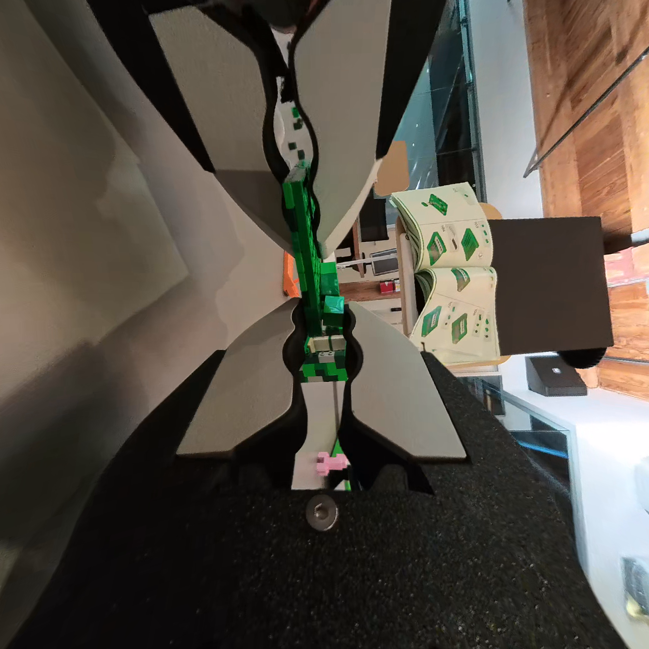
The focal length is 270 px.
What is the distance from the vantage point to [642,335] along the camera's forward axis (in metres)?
2.79

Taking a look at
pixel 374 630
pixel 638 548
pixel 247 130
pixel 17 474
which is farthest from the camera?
pixel 638 548

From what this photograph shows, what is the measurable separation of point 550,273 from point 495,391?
3.98 meters

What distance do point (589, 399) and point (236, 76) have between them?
4.31 m

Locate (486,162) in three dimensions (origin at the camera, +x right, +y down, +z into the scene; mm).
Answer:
(2226, -2226, 3732)

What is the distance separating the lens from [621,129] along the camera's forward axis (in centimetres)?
283.6

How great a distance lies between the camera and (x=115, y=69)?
0.11 metres

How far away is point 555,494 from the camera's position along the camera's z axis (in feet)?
11.14

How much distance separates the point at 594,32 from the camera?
9.859ft

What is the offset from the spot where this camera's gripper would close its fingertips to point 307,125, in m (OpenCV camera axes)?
(-0.006, -0.058, -0.051)

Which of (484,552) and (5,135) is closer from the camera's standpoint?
(484,552)

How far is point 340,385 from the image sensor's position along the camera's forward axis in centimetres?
62.7

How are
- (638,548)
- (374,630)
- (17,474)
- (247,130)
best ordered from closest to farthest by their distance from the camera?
(374,630) < (17,474) < (247,130) < (638,548)

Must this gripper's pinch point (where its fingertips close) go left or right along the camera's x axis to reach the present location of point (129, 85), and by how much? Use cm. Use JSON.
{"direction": "left", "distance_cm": 8.0}

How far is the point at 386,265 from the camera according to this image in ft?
9.79

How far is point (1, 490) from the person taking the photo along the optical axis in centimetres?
6.6

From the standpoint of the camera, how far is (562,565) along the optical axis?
4.6 cm

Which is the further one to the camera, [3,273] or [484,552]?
[3,273]

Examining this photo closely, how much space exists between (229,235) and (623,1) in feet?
14.25

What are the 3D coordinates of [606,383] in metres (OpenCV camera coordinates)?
(3.404, 0.709, 3.290)

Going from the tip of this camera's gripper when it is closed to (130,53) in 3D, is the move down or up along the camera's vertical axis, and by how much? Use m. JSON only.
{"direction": "up", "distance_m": 0.067}

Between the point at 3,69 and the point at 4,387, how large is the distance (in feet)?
0.28

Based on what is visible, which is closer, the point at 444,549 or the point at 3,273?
the point at 444,549

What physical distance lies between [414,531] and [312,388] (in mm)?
330

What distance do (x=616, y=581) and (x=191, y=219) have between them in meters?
3.95

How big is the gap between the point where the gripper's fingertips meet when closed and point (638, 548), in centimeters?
382.2

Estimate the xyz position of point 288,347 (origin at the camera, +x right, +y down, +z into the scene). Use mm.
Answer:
(-13, 8, 97)
